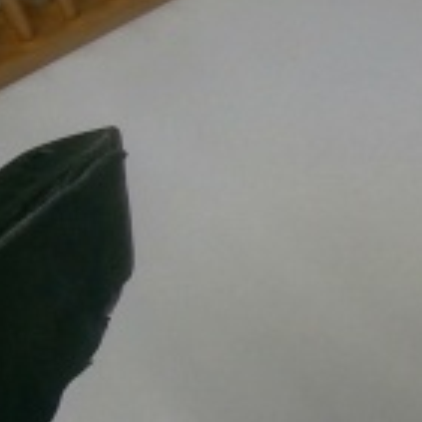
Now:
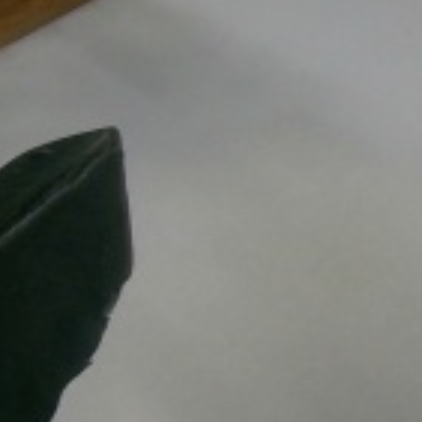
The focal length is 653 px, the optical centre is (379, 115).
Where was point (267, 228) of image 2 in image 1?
[345, 225]
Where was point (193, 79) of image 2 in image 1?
[268, 79]
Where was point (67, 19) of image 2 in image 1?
[146, 18]
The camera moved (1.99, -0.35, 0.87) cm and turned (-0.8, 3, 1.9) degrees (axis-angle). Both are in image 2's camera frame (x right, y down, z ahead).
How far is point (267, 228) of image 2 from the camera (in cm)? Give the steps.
In image 1: (345, 225)
Lens distortion: small
Corrected for the turn = (345, 225) rotated by (0.8, -3, -1.9) degrees = (314, 218)
Disparity in x = 314 - 267 = 47 px
Pixels from centre = 314 - 379 = -65 px
Depth = (focal length * move right - pixels from centre * move ahead) / disparity = (653 * 1.99 - (-65) * 0.87) / 47 = (1299.47 - (-56.55)) / 47 = 1356.02 / 47 = 28.9 cm
